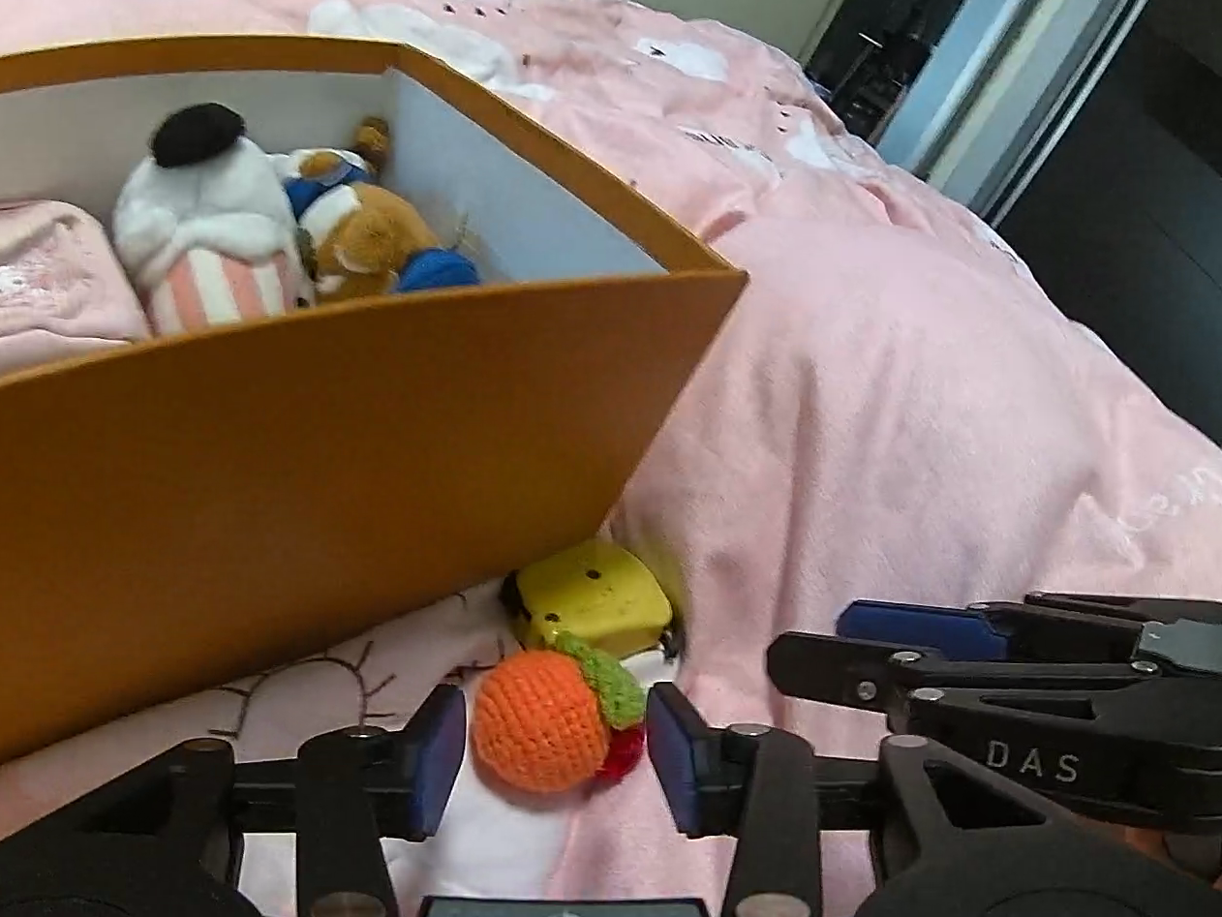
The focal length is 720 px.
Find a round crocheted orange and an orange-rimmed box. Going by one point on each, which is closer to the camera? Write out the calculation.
Round crocheted orange: pixel (540, 736), depth ≈ 19.1 cm
Orange-rimmed box: pixel (29, 557), depth ≈ 10.3 cm
Depths: 10.3 < 19.1
Answer: orange-rimmed box
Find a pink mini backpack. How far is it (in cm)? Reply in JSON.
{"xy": [3, 290], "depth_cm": 16.8}
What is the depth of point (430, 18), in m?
0.49
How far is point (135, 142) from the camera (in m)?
0.23
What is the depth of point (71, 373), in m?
0.09
